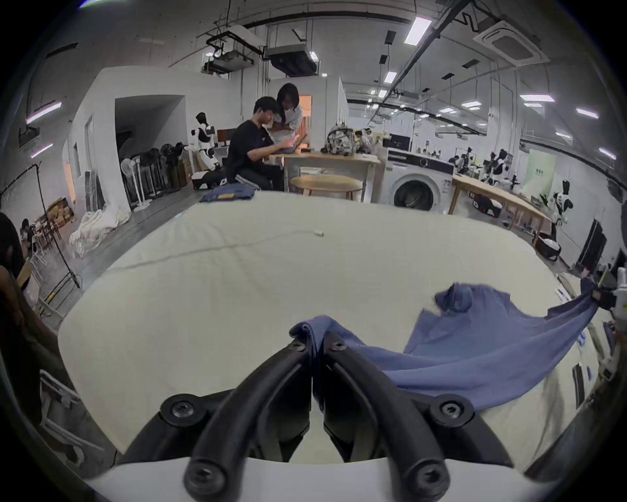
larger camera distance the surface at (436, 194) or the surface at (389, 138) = The surface at (389, 138).
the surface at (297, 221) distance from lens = 2.2ft.
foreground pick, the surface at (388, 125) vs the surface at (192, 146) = The surface at (192, 146).
